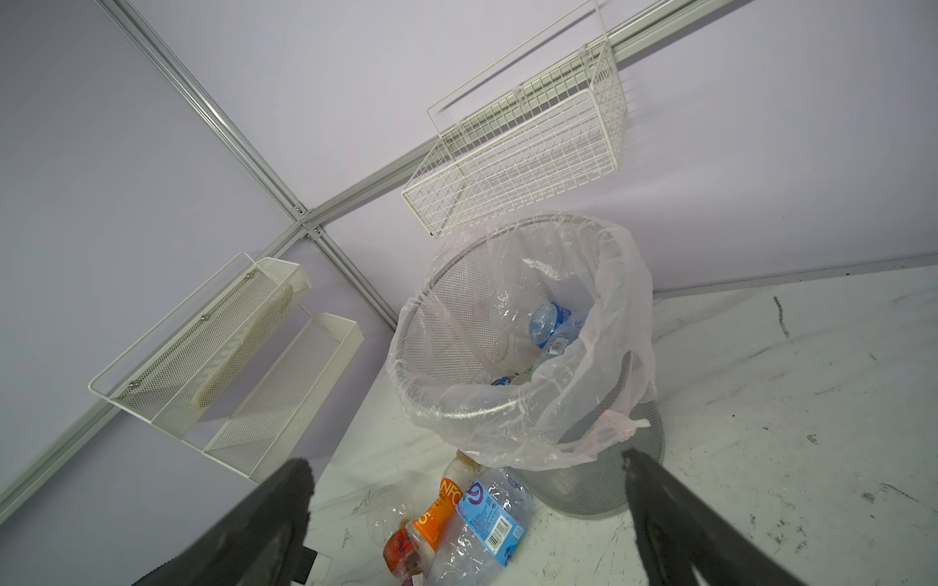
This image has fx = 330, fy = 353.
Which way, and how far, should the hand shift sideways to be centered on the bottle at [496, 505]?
right by 47 mm
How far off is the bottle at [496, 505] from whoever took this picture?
approximately 438 mm
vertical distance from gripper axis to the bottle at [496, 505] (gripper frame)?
down by 358 mm
